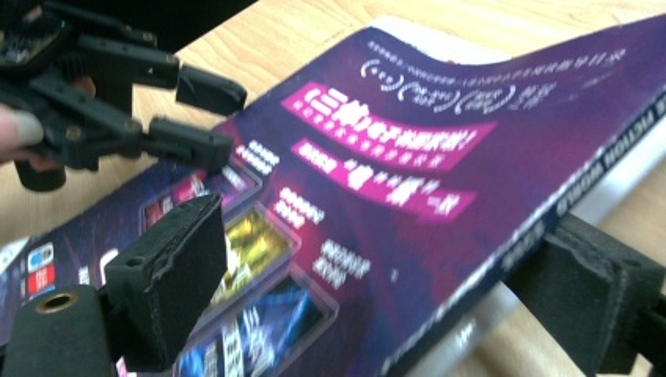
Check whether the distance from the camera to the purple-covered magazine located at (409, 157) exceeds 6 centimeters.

Yes.

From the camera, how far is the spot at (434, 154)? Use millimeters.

Approx. 145 millimeters.

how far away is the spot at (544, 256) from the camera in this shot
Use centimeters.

Approx. 7.6 centimeters.

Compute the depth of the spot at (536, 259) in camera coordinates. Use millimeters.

Approx. 79 millimeters.

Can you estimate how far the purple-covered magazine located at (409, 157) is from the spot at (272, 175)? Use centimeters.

Approx. 6.7 centimeters.

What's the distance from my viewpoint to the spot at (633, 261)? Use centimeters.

Approx. 6.1 centimeters.

